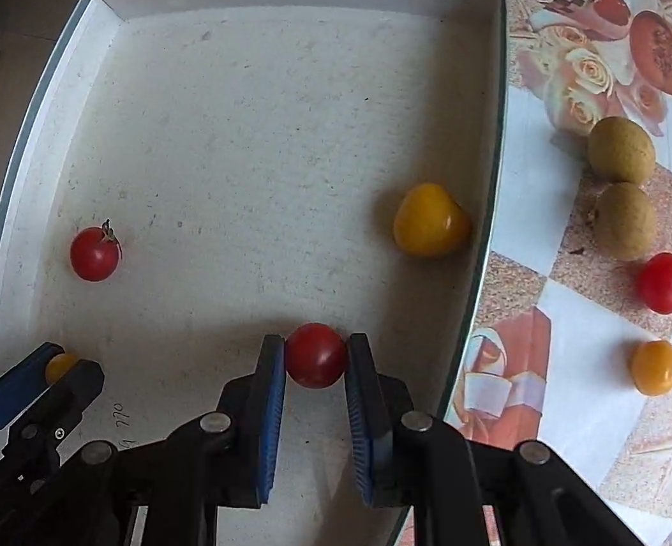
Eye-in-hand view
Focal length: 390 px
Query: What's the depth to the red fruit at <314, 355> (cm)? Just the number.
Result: 11.4
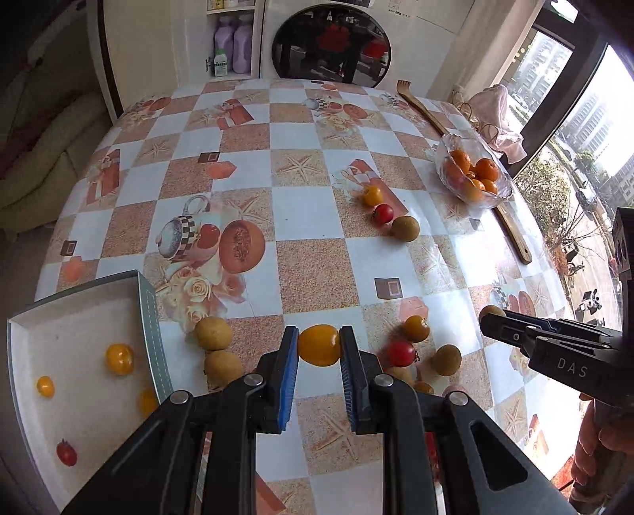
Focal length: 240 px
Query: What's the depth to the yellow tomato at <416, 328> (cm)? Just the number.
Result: 17.9
